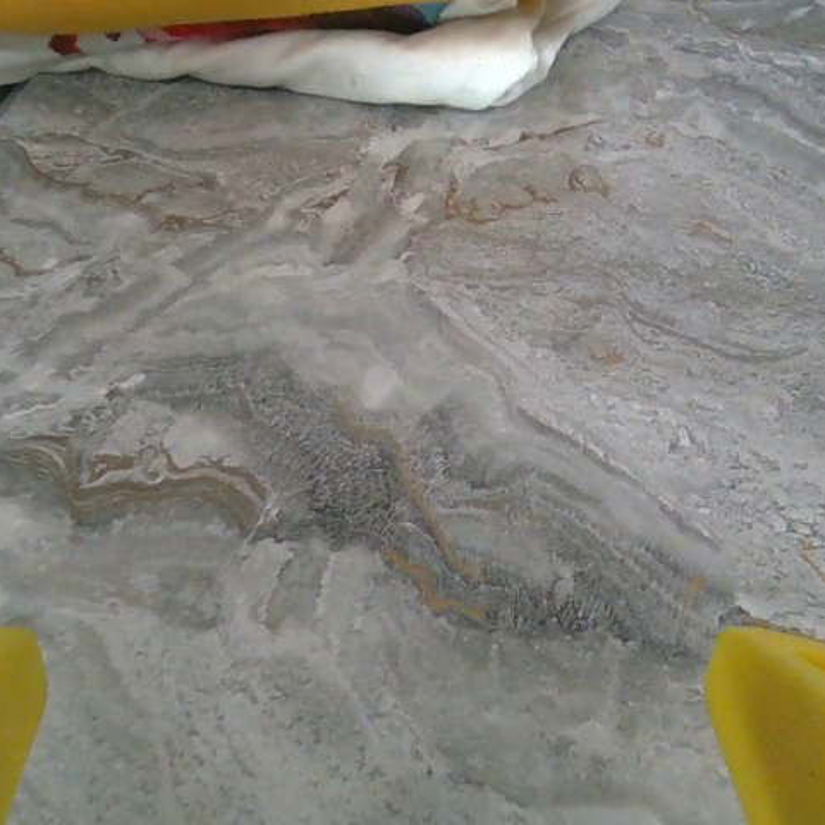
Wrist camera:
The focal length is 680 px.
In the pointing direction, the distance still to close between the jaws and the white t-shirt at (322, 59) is 21.2 cm.
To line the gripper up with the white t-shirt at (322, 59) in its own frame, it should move 1.9 cm to the left and 8.3 cm up.
